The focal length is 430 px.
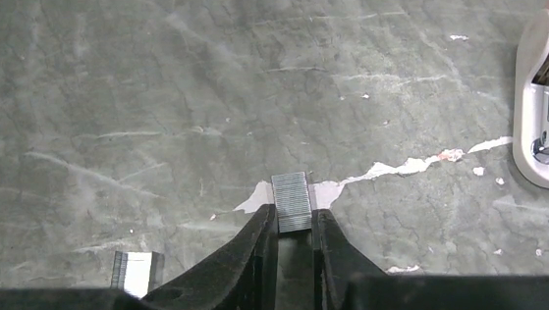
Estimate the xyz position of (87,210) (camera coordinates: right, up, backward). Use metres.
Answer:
(-0.067, -0.020, -0.160)

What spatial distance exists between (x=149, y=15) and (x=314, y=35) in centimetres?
7.0

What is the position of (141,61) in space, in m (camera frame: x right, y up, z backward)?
(-0.053, 0.038, -0.178)

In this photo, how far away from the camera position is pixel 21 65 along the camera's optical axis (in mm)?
181

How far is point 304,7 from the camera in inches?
7.20

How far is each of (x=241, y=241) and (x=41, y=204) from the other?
0.092 m

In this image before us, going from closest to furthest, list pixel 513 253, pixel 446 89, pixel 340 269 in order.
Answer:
pixel 340 269, pixel 513 253, pixel 446 89

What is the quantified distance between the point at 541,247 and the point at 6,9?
23.4 cm

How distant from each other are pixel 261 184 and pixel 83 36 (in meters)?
0.098

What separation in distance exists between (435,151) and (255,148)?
0.227 ft

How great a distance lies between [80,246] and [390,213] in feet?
0.365

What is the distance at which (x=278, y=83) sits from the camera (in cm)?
17.2

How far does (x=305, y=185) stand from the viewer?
155 millimetres

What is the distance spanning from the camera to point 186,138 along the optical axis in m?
0.166

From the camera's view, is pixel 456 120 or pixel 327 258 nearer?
pixel 327 258

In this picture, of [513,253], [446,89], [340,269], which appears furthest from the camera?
[446,89]

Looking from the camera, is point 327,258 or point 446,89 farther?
point 446,89

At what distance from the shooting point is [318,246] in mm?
106

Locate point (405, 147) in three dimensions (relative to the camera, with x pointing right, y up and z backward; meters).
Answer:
(0.050, 0.003, -0.161)

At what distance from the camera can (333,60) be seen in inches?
6.85

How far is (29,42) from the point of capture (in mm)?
184

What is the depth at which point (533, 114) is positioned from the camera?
153 millimetres
